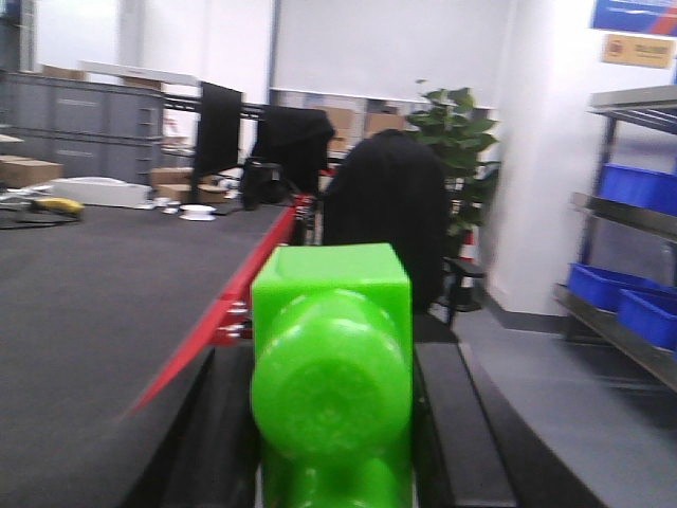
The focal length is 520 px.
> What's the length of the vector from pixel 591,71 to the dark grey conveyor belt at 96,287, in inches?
110.1in
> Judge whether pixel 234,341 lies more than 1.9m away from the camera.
No
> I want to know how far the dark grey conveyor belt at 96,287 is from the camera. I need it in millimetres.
1063mm
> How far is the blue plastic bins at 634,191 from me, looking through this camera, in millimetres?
2356mm
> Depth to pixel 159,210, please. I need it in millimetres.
1877mm
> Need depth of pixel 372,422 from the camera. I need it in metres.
0.084m
